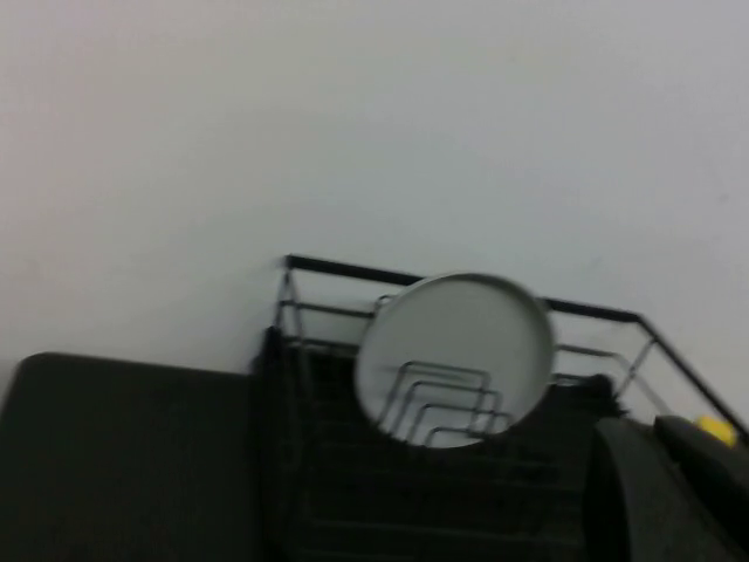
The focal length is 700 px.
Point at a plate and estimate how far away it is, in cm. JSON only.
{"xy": [457, 354], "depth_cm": 68.5}
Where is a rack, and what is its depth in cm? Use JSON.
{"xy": [352, 492], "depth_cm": 62.0}
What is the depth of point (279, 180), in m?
0.670
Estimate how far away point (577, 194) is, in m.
0.720
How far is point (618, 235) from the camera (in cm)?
75.3
